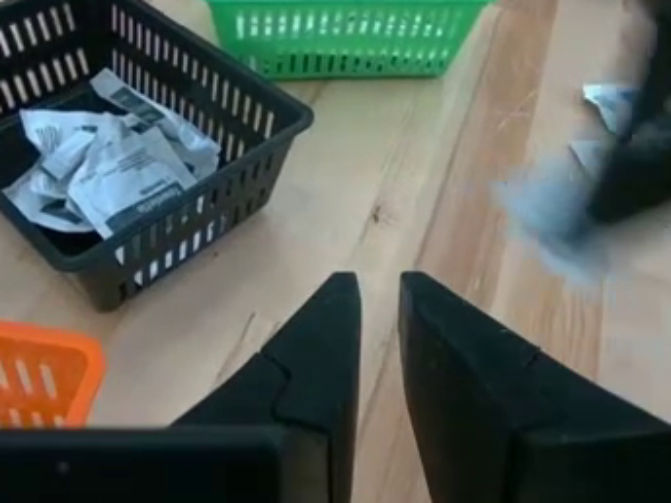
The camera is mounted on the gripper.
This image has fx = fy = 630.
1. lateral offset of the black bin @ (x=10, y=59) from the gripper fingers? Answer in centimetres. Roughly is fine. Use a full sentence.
Compared with the fingertips, the black bin @ (x=10, y=59) sits off to the side by 16 centimetres to the left.
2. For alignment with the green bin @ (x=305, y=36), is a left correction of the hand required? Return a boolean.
true
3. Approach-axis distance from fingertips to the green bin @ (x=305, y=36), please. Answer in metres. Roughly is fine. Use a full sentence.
The green bin @ (x=305, y=36) lies ahead of the gripper tips, along the gripper axis, by 0.24 metres.
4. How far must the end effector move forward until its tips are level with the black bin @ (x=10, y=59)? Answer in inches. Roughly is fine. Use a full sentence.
Along the gripper's pointing direction, the black bin @ (x=10, y=59) lies ahead of the fingertips by 8 inches.
